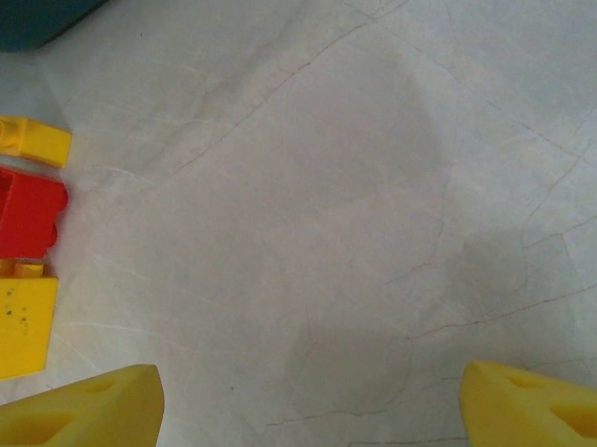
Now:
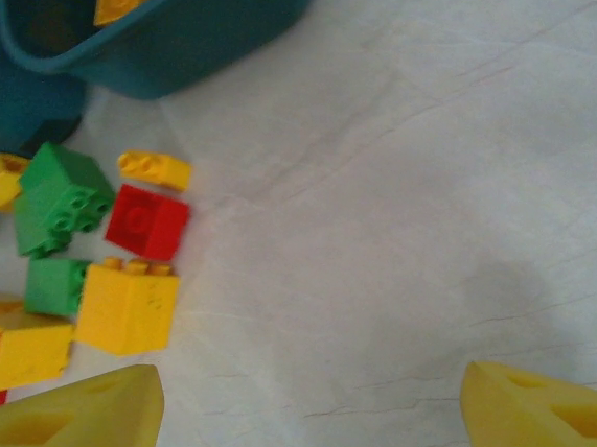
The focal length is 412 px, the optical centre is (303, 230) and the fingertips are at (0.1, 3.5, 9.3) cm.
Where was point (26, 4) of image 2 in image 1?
out of view
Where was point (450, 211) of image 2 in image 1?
[388, 171]
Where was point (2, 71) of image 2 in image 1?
out of view
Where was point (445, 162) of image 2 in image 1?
[381, 101]
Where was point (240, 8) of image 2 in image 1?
out of view
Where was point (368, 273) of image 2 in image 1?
[282, 263]
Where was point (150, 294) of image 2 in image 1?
[7, 303]
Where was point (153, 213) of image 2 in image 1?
[4, 195]
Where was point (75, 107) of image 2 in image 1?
out of view
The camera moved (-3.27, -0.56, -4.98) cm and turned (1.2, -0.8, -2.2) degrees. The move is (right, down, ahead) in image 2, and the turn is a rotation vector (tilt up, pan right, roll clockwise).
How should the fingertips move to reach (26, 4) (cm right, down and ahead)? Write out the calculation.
Match in image 1: out of view, so can't triangulate
Depth ~ 21.2 cm
Right of the camera ~ -14.4 cm
Down from the camera ~ -11.8 cm
Offset = (right, down, depth) - fingertips = (-14.4, -11.8, 21.2) - (0.1, 3.5, 9.3) = (-14.5, -15.3, 11.9) cm
Between the fingers? no
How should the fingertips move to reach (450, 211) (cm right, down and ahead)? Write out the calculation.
Match in image 1: (388, 171)
Lens distortion: small
With the camera's turn undone = (388, 171) rotated by (-1.2, 0.8, 2.2) degrees = (396, 183)
Shift in x = 396 - 450 = -54 px
Pixels from centre = 396 - 303 = 93 px
Depth = (focal length * move right - pixels from centre * move ahead) / shift = (412 * (-3.27) - 93 * (-4.98)) / (-54) = (-1347.24 - (-463.14)) / (-54) = -884.1 / (-54) = 16.4 cm
Right of the camera = (x - centre x) * depth / focal length = (450 - 303) * 16.4 / 412 = 5.9 cm
Down from the camera = (y - centre y) * depth / focal length = (211 - 230) * 16.4 / 412 = -0.8 cm
Offset = (right, down, depth) - fingertips = (5.9, -0.8, 16.4) - (0.1, 3.5, 9.3) = (5.8, -4.3, 7.1) cm
Between the fingers? no
